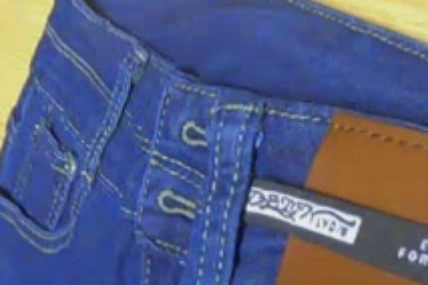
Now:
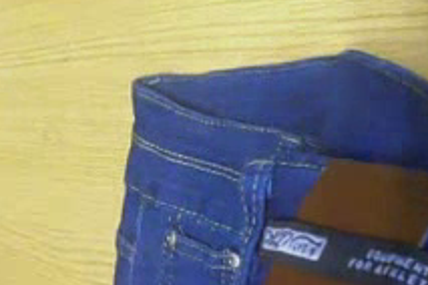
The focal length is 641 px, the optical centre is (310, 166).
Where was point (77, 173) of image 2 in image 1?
[20, 48]
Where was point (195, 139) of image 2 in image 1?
[79, 33]
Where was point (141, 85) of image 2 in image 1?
out of view
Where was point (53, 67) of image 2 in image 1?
out of view
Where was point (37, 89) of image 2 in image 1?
out of view
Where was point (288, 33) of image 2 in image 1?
out of view
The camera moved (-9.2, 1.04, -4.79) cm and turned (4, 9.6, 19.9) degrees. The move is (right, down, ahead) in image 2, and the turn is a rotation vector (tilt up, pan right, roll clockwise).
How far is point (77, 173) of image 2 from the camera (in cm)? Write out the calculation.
In image 1: (20, 48)
Lens distortion: too large to triangulate
Estimated depth ≈ 33.9 cm
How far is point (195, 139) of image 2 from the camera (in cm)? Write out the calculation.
In image 1: (79, 33)
Lens distortion: too large to triangulate
Estimated depth ≈ 27.9 cm
